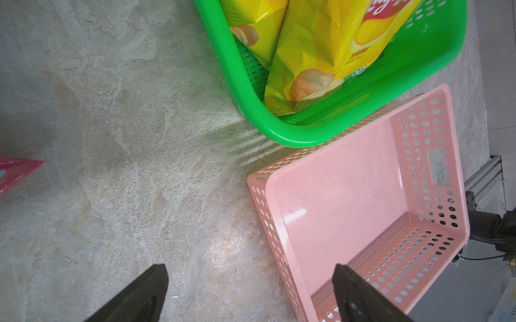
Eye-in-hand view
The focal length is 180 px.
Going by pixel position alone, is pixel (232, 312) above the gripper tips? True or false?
false
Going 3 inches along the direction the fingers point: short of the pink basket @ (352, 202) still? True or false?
true
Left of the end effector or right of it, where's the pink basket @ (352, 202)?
right
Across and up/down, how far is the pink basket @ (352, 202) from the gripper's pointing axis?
right: 6.7 inches, down: 4.0 inches
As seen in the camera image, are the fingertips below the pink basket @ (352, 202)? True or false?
true
